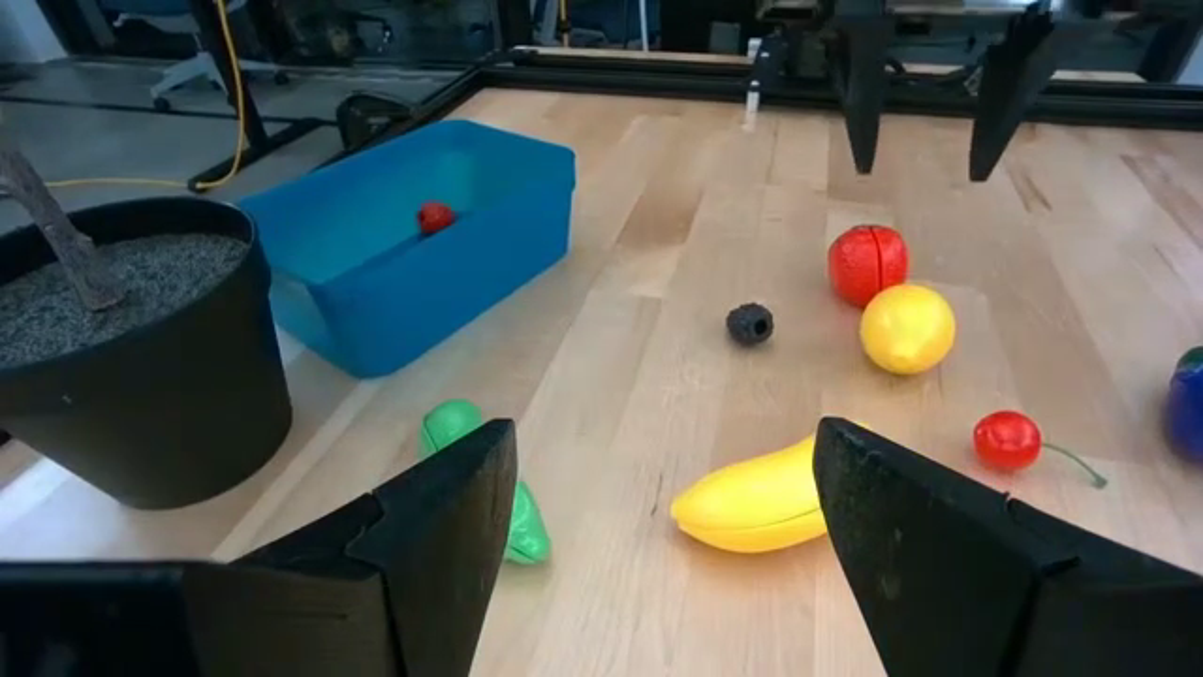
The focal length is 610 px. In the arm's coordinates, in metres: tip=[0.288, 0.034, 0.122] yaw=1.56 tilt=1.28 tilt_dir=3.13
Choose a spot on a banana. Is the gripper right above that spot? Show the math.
Banana: at (754, 506)
Spot straight below the gripper: below the picture
Offset right in the picture: about 0.043 m
Offset up in the picture: about 0.066 m
Picture right, in the arm's axes = (cos(yaw), sin(yaw)) = (cos(1.56), sin(1.56)) = (0.011, 1.000)
Picture up, in the arm's axes = (-sin(yaw), cos(yaw)) = (-1.000, 0.011)
Move = offset right * picture right + offset up * picture up = 0.043 * (0.011, 1.000) + 0.066 * (-1.000, 0.011) = (-0.066, 0.044) m
Goal = tip + move = (0.288, 0.034) + (-0.066, 0.044) = (0.222, 0.078) m
Distance to move = sqrt((-0.066)^2 + 0.044^2) = 0.079 m
Lined up (within 0.02 m)? 0.079 >= 0.02, so no
